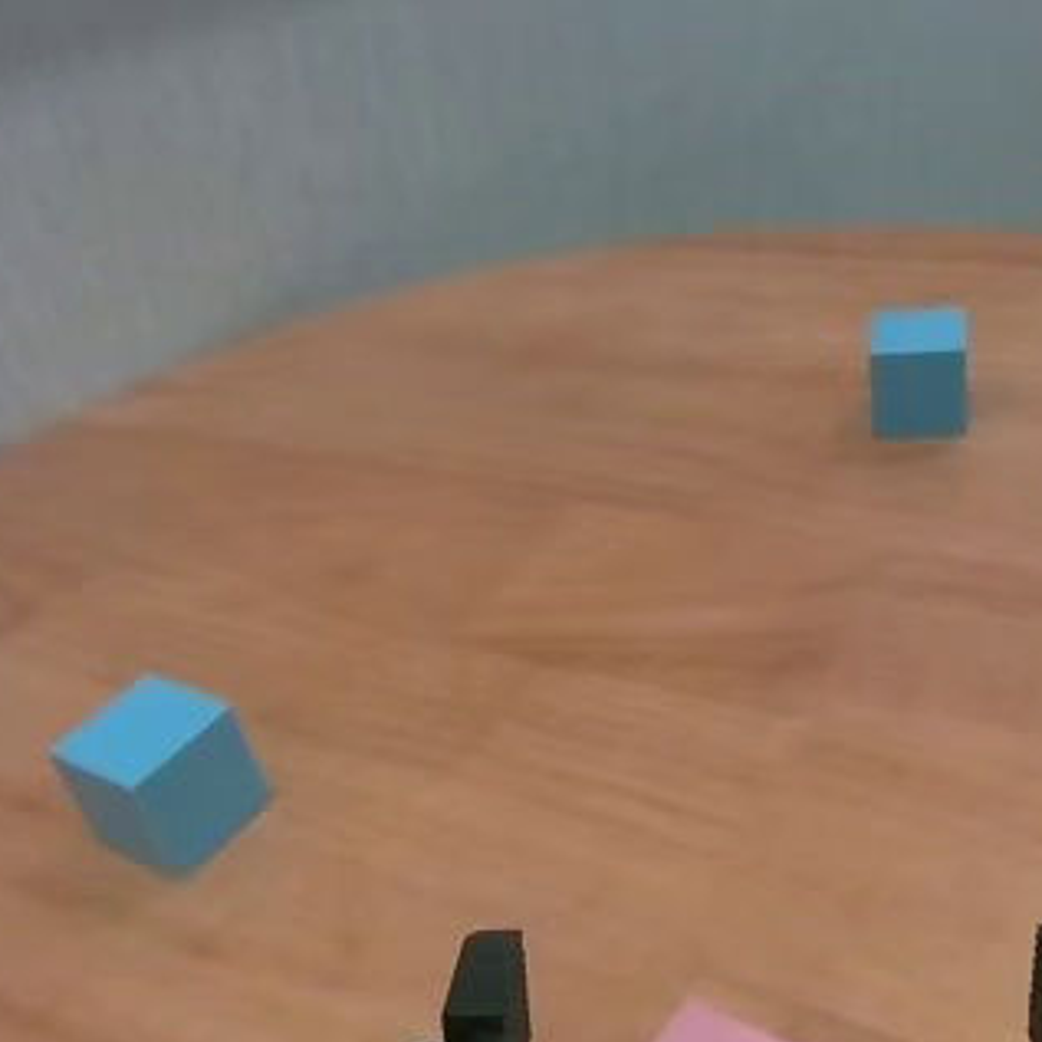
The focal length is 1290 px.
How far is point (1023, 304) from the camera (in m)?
0.482
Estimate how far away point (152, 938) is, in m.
0.282
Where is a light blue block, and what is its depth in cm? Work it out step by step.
Pixel: (162, 774)
Edge pixels: (92, 831), (236, 720)
Apparent span = √((236 − 92)² + (831 − 720)²) = 182 px
Actual span ≈ 4.3 cm
Distance from the camera = focal length × actual span / apparent span = 1290 × 4.3 / 182 = 30.5 cm
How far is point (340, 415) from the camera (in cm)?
47.8
